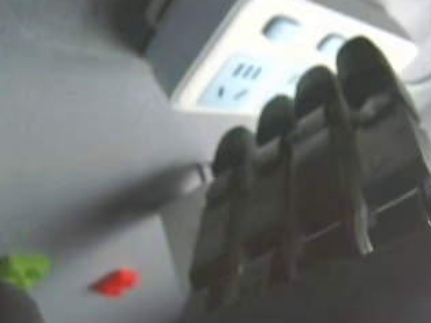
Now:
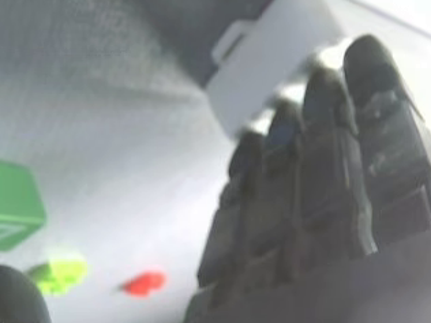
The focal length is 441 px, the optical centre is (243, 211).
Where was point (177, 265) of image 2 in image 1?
[148, 262]
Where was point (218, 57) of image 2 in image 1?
[153, 19]
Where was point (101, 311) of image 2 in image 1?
[74, 314]
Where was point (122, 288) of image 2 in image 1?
[92, 287]
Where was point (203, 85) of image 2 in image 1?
[143, 50]
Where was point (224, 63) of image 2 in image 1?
[159, 25]
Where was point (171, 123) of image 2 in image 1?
[115, 93]
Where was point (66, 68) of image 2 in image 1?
out of view
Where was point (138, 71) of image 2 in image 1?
[72, 33]
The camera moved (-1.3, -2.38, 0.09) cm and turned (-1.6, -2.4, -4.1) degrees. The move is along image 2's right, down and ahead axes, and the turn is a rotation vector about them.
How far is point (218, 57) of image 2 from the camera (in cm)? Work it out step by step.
In image 1: (153, 19)
Lens distortion: small
Corrected for the turn = (153, 19) rotated by (1.6, 2.4, 4.1) degrees = (185, 0)
Disparity in y = 0 - 57 = -57 px
Pixels from centre = 0 - 211 = -211 px
Depth = (focal length · move down - pixels from centre · move ahead) / disparity = (441 · (-2.38) - (-211) · 0.09) / (-57) = (-1049.58 - (-18.99)) / (-57) = -1030.59 / (-57) = 18.1 cm
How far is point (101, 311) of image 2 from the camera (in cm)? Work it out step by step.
In image 1: (74, 314)
Lens distortion: small
Corrected for the turn = (74, 314) rotated by (1.6, 2.4, 4.1) degrees = (89, 288)
Disparity in y = 288 - 311 = -23 px
Pixels from centre = 288 - 211 = 77 px
Depth = (focal length · move down - pixels from centre · move ahead) / disparity = (441 · (-2.38) - 77 · 0.09) / (-23) = (-1049.58 - 6.93) / (-23) = -1056.51 / (-23) = 45.9 cm
